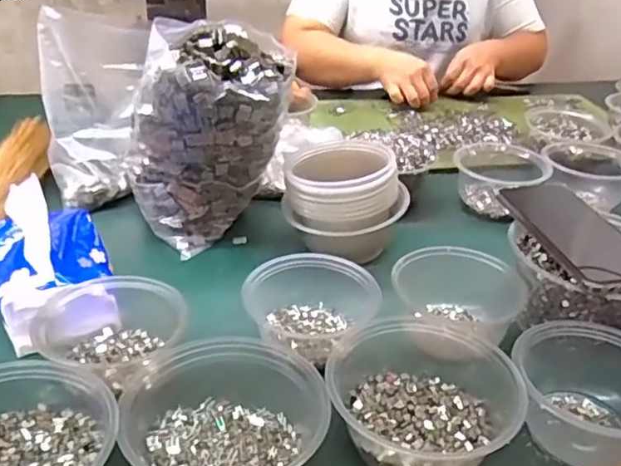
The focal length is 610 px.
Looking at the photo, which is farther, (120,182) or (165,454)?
(120,182)

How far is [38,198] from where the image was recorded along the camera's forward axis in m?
0.563

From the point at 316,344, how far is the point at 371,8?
780 millimetres

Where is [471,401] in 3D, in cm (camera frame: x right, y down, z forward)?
(12.2, 12.8, 46.2)

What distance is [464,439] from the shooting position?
1.420 feet

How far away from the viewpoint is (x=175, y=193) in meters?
0.648

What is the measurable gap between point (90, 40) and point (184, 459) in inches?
21.45

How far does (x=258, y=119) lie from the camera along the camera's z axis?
24.35 inches

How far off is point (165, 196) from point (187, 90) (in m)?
0.128

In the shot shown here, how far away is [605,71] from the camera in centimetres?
146.2

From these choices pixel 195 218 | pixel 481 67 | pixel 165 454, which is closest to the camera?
pixel 165 454

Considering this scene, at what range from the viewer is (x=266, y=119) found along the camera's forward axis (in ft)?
2.044

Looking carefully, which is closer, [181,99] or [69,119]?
[181,99]

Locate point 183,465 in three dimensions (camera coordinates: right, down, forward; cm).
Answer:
(-8.3, 15.2, 39.7)

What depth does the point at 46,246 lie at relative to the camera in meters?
0.528

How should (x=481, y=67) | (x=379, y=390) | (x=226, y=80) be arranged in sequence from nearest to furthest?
(x=379, y=390), (x=226, y=80), (x=481, y=67)

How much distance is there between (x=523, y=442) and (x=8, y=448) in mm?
366

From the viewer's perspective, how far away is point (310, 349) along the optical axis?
516mm

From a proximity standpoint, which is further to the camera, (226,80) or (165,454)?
(226,80)

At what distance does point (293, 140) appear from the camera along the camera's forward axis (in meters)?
0.780

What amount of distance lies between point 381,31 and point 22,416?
0.909 meters

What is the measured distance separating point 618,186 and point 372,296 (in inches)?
16.86

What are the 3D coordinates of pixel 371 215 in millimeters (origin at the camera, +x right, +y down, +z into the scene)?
(62, -18, 624)
